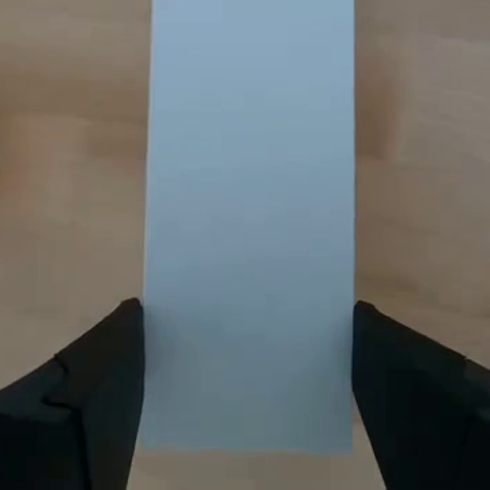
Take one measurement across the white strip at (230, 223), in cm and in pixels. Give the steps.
True size: about 4.7 cm
Opposite edges: (147, 222), (353, 226)
Apparent size = sqrt((353 - 147)^2 + (226 - 222)^2) = 206 px
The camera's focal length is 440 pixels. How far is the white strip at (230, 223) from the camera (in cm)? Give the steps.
Depth = focal length * true size / apparent size = 440 * 4.7 / 206 = 10.0 cm
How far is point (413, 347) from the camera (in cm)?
7.8
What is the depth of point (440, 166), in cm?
14.3
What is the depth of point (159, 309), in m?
0.100
